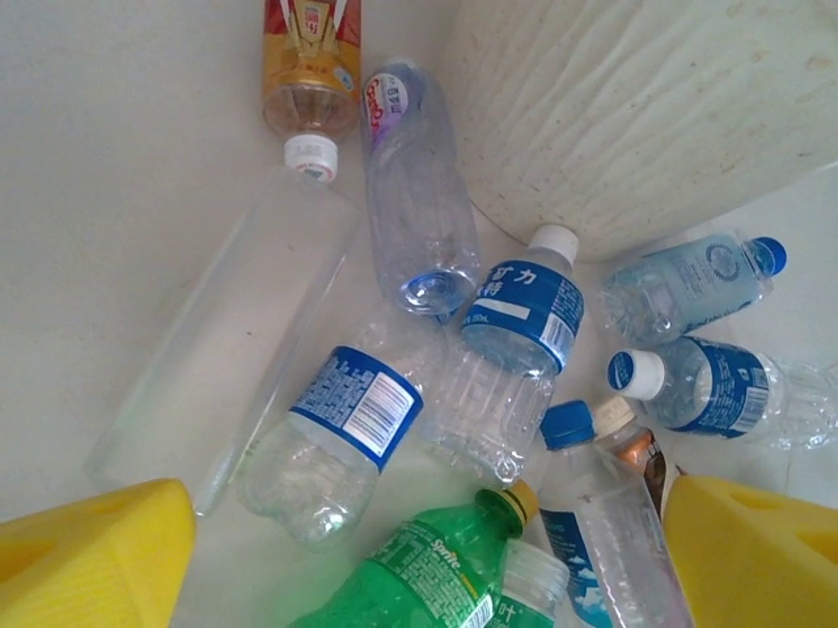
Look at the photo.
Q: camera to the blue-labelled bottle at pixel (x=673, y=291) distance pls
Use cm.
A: 32.7
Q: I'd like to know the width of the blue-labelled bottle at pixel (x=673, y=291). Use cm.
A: 5.4
